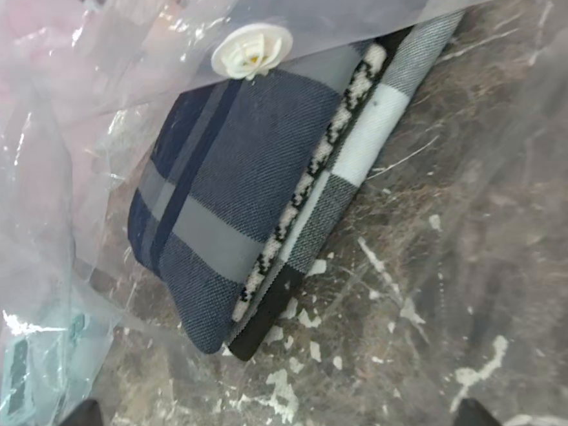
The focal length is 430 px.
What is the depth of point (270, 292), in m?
0.331
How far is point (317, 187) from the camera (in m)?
0.336
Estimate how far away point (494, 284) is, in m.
0.249
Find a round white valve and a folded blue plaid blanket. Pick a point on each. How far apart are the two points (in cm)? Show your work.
Round white valve: at (252, 53), depth ≈ 29.0 cm
Folded blue plaid blanket: at (248, 192), depth ≈ 31.4 cm
Gap in the image plane ≈ 8.8 cm
Depth gap = 31.4 - 29.0 = 2.4 cm
Total distance = √(gap in the image plane² + depth gap²) = √(8.8² + 2.4²) = 9.1 cm
